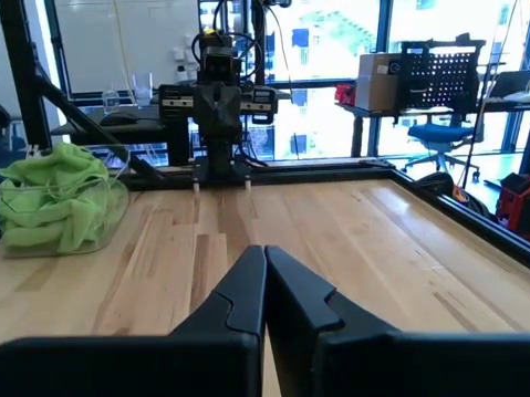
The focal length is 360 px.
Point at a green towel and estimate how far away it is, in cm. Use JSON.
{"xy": [51, 210], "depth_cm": 47.6}
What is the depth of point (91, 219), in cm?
49.1
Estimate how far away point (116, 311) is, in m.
0.39
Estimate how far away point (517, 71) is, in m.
2.73
